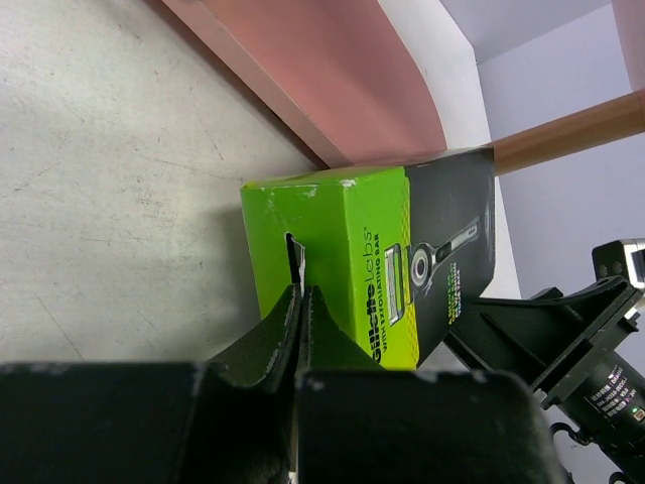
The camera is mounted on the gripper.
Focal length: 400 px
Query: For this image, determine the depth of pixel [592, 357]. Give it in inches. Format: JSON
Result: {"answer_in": 9.8}
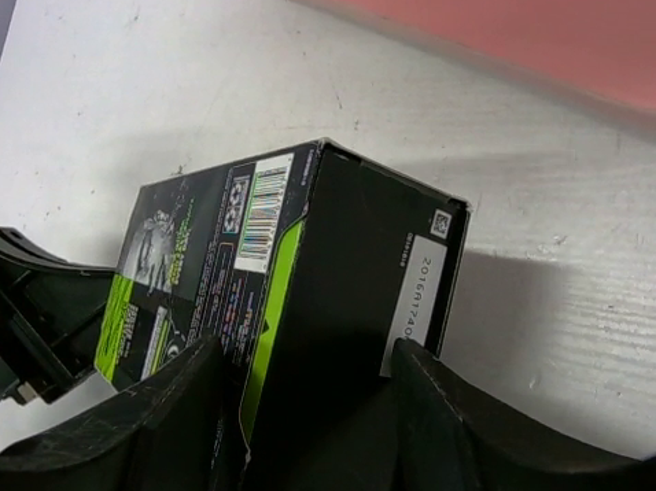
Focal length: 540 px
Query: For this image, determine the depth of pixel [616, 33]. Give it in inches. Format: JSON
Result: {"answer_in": 6.9}
